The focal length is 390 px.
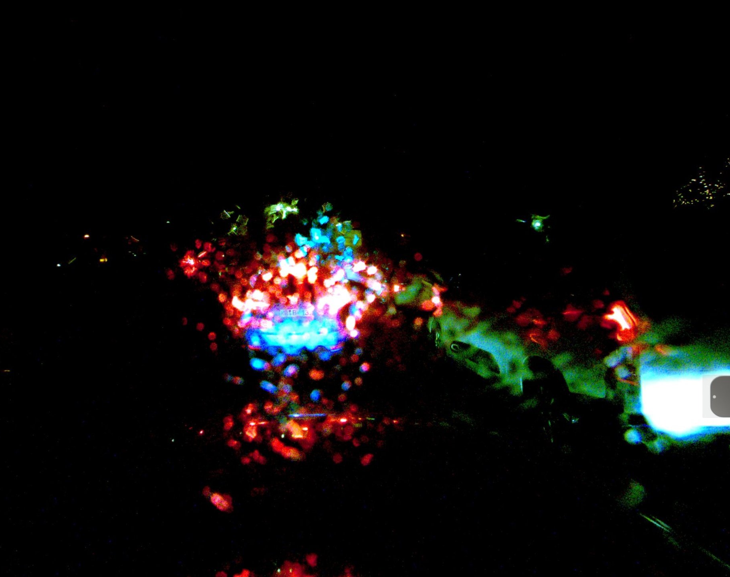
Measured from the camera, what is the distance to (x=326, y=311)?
5.58 meters

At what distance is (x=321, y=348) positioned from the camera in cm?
555

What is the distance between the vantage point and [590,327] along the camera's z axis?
2.92m

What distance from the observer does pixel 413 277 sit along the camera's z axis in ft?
35.9

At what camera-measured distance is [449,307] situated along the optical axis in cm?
576

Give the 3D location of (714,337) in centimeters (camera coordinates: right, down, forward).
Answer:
(218, 29, 278)

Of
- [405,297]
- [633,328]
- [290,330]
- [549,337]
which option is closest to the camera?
[633,328]

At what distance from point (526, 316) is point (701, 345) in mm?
1165

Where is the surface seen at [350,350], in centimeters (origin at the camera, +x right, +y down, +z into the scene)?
(-24, 87, 561)

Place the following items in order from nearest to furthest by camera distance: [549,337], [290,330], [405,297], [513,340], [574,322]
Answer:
1. [574,322]
2. [549,337]
3. [513,340]
4. [290,330]
5. [405,297]

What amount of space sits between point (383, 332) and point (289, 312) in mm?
3981

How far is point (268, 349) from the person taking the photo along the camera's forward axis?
17.9 feet

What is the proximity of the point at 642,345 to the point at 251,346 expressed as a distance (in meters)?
4.33

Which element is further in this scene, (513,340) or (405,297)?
(405,297)

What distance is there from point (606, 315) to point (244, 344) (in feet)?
14.0

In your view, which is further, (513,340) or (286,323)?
(286,323)

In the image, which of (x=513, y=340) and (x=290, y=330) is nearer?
(x=513, y=340)

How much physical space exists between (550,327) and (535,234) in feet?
2.99

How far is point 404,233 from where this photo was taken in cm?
4830

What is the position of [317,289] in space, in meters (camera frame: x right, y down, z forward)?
(-0.70, 0.01, 5.54)

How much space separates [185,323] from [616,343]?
10319mm

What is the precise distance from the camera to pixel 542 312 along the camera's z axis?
3.47m

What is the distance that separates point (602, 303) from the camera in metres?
2.89
